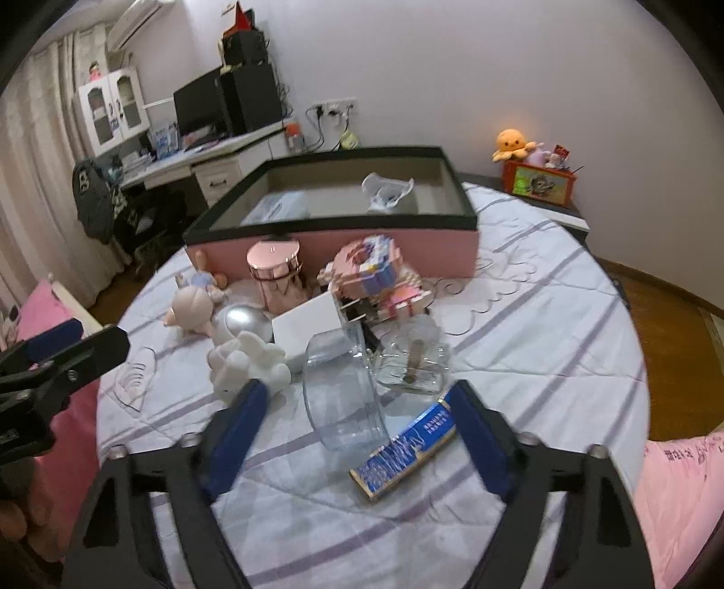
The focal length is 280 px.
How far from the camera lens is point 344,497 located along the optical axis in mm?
125

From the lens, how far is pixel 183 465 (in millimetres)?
57

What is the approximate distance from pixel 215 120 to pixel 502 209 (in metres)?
1.69

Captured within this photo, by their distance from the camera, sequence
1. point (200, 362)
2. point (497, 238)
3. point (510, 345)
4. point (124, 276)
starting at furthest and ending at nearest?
point (124, 276) → point (497, 238) → point (200, 362) → point (510, 345)

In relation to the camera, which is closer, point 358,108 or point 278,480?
point 278,480

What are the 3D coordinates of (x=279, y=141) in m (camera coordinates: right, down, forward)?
(-0.396, -0.874, 1.211)

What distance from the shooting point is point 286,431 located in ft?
0.51

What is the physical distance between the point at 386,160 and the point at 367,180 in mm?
147

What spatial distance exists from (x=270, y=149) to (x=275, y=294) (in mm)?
1290

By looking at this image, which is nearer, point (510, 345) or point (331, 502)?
point (331, 502)

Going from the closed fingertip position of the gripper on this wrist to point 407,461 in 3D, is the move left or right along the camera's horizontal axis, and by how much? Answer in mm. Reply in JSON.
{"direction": "right", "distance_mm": 25}

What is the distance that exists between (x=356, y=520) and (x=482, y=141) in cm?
144.7

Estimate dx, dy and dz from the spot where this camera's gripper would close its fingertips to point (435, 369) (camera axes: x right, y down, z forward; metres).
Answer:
(0.045, -0.002, 0.030)

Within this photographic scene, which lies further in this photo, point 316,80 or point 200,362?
point 316,80

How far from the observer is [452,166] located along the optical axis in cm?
28.4

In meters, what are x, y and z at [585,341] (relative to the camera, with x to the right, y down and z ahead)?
(0.180, 0.024, 0.164)

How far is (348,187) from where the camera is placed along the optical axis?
386 mm

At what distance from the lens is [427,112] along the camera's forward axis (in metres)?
1.06

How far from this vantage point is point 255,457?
14.4cm

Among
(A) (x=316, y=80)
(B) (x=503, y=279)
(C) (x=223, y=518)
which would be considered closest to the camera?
(C) (x=223, y=518)

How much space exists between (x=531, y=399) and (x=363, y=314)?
0.443 ft

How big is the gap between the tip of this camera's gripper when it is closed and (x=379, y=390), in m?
0.04

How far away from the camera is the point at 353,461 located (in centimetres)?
14.0

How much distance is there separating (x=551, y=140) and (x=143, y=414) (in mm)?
1589

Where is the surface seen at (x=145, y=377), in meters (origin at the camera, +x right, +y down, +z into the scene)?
(-0.185, 0.058, 0.189)

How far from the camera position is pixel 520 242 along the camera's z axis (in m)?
0.26

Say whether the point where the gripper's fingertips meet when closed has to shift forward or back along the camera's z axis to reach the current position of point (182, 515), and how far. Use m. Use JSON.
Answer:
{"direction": "back", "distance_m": 0.089}
